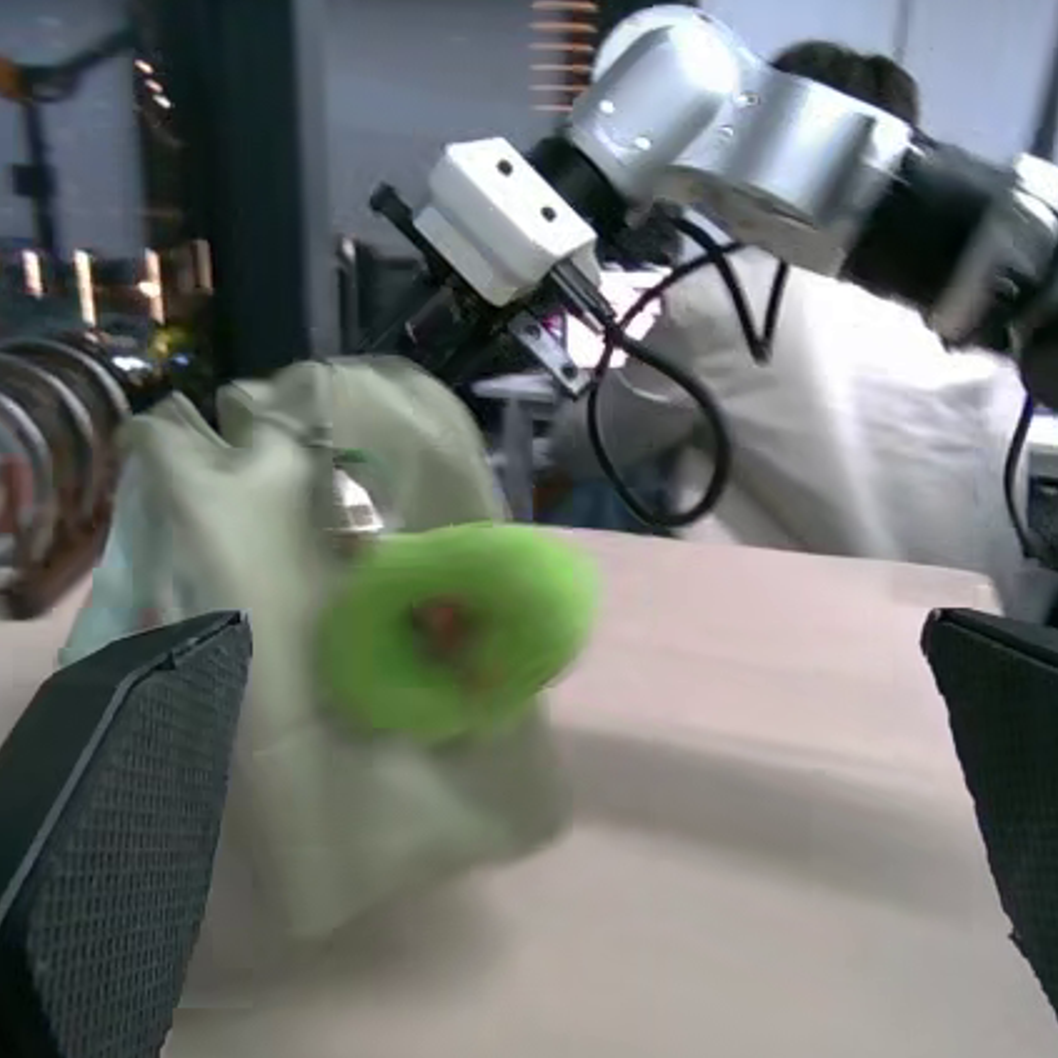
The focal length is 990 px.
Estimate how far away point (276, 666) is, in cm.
26.8
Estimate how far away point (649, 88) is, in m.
0.352
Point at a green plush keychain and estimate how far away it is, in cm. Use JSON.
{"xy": [451, 624], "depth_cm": 28.1}
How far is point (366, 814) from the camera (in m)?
0.278
